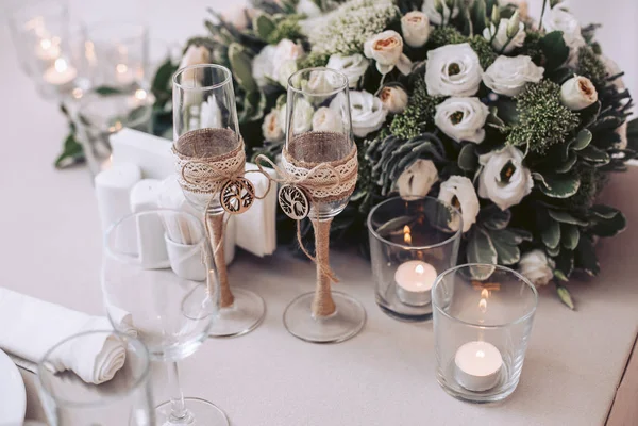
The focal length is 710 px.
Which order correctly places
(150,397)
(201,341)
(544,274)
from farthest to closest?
(544,274), (201,341), (150,397)

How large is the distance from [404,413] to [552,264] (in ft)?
1.08

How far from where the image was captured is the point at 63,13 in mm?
1651

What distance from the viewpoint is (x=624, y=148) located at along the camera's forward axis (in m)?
1.09

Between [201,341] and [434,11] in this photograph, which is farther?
[434,11]

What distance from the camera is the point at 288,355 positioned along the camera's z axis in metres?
0.93

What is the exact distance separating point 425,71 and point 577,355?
0.44 metres

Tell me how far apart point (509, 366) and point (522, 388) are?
4cm

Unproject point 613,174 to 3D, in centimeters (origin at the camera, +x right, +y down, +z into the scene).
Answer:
(51, -7, 124)

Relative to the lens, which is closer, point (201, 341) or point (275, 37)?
point (201, 341)

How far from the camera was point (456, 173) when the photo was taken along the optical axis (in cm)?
103

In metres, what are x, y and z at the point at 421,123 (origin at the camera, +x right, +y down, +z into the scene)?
(0.14, -0.13, 1.00)

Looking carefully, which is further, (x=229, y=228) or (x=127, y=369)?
(x=229, y=228)

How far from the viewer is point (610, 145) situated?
1.03m

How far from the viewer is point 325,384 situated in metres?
0.88

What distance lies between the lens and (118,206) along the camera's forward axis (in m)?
1.08

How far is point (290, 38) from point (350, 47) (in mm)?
166

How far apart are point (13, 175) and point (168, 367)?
0.73m

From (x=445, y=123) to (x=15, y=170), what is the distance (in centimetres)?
84

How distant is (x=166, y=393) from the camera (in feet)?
2.84

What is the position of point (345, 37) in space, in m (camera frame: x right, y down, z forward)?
(0.04, -0.26, 1.05)

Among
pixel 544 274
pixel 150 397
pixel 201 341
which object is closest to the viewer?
pixel 150 397

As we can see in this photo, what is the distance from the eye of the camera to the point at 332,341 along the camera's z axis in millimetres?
951
